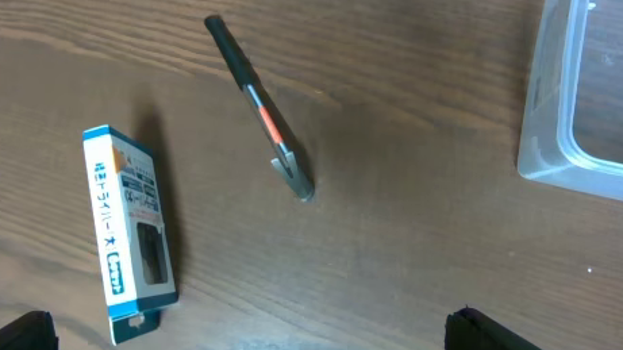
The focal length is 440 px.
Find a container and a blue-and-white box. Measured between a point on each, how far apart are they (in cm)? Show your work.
Container: at (607, 123), depth ≈ 33.3 cm
Blue-and-white box: at (120, 173), depth ≈ 30.8 cm
Gap across the image ≈ 36.6 cm
Depth gap = 33.3 − 30.8 = 2.5 cm
Straight-line distance = √(gap across the image² + depth gap²) = √(36.6² + 2.5²) = 36.7 cm
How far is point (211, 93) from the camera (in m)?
0.39
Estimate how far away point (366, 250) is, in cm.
34.3
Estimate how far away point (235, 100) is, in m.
0.38
